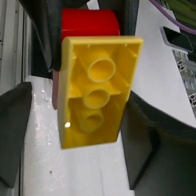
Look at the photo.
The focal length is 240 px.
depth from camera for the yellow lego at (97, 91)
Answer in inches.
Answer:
4.1 in
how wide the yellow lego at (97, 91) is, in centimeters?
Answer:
3.3 cm
